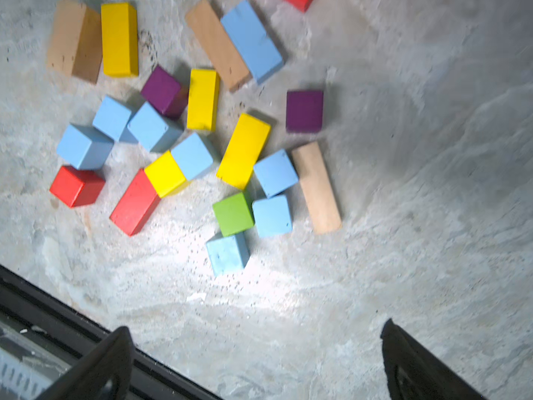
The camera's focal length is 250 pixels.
Q1. Which horizontal direction in the frame leads the purple cube at pixel [303, 110] to the light blue cube at pixel [84, 146]?
A1. left

Q2. quick one: in the image, would the purple cube at pixel [303, 110] go down or up to get to the light sky-blue matte brick at pixel [251, 40]?
A2. up

Q3. right or left: where does the light blue cube at pixel [84, 146] have to go to get to the light sky-blue matte brick at pixel [251, 40]?
A3. right

Q4. To drag the light sky-blue matte brick at pixel [251, 40] across to the light blue cube at pixel [84, 146], does it go up or down in the image?
A4. down

